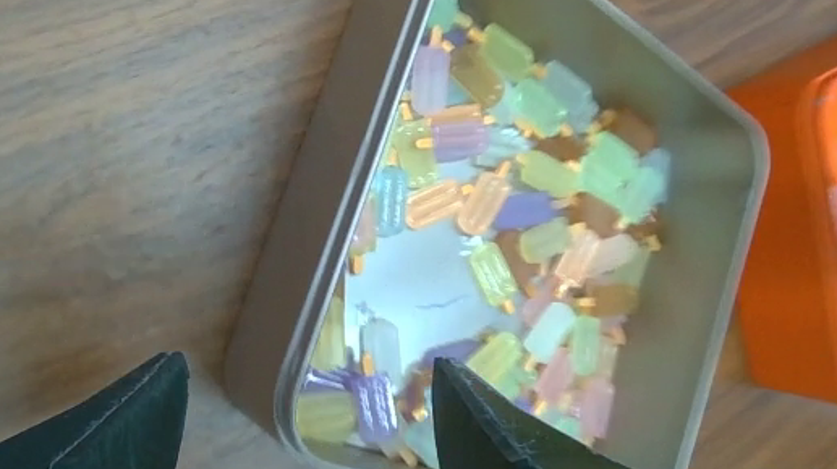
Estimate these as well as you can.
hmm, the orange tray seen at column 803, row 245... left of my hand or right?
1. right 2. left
1.
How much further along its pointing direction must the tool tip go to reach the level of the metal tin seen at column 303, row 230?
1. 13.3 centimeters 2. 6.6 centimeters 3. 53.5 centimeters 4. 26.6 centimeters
2.
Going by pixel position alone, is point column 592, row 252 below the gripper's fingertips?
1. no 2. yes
1.
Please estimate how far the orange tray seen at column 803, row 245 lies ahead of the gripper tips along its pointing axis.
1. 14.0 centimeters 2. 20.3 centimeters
1.
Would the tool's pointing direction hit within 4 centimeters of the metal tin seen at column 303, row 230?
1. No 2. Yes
2.
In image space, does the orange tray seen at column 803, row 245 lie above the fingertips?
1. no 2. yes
2.
